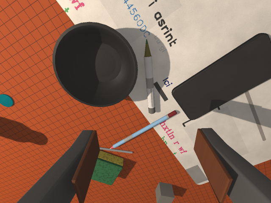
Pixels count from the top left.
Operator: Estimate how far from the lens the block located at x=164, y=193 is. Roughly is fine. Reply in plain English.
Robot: It's roughly 321 millimetres from the lens.
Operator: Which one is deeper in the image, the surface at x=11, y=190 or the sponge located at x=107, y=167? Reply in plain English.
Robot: The surface at x=11, y=190 is more distant.
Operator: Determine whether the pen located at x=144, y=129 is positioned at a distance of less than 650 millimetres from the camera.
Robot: Yes.
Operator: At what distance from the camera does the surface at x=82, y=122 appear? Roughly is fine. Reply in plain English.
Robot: It's about 270 millimetres away.
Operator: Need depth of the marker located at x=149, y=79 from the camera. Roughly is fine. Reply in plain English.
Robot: It's 216 millimetres away.
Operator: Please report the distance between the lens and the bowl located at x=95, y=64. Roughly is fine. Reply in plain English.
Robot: Around 215 millimetres.
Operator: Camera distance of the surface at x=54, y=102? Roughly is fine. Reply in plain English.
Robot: Roughly 252 millimetres from the viewpoint.
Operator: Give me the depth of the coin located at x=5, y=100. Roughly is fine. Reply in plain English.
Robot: Looks like 250 millimetres.
